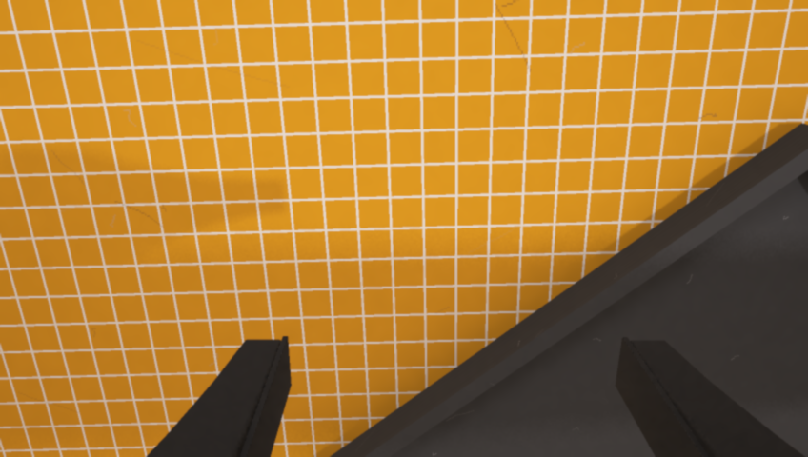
Prompt: What is the distance that the fingertips are from point <712, 266>?
Response: It measures 16.7 cm.

Prompt: What is the distance that the fingertips are from point <249, 149>?
Response: It measures 14.0 cm.

Prompt: What is the distance that the fingertips are from point <764, 383>?
Response: It measures 20.7 cm.

